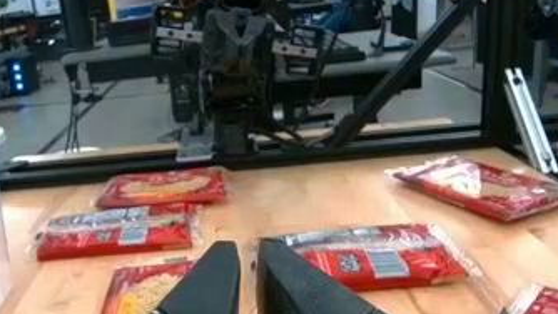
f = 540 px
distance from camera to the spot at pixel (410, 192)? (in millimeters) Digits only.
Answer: 645
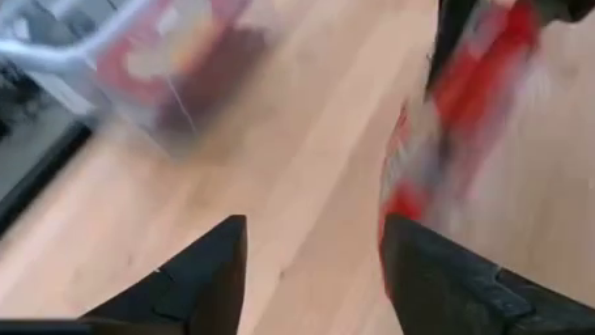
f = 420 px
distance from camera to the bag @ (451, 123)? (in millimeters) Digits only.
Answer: 190
